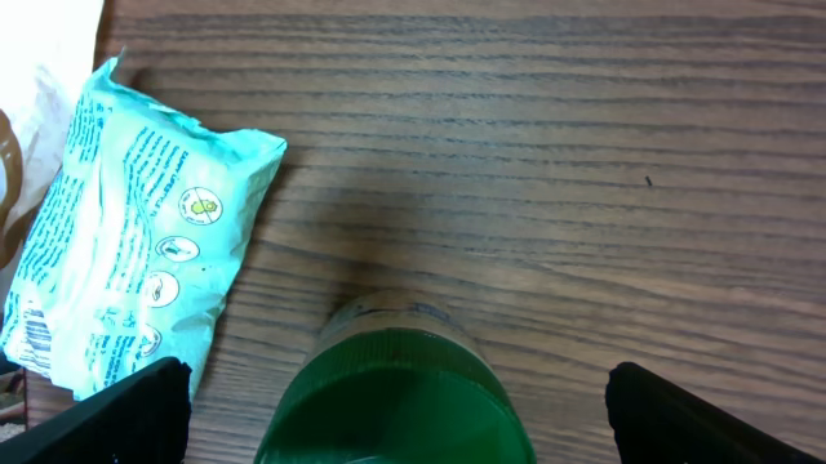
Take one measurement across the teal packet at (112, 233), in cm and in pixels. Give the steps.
Actual size ~ 6.9 cm
Endpoints: (41, 208), (233, 278)
Apparent size = sqrt((233 - 41)**2 + (278 - 208)**2) = 204 px
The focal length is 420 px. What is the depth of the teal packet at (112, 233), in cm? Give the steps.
Distance = focal length * actual size / apparent size = 420 * 6.9 / 204 = 14.2 cm
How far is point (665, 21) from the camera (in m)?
0.173
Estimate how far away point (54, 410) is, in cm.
16.9
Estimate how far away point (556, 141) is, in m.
0.173
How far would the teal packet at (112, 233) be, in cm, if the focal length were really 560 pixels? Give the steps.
Distance = focal length * actual size / apparent size = 560 * 6.9 / 204 = 18.9 cm
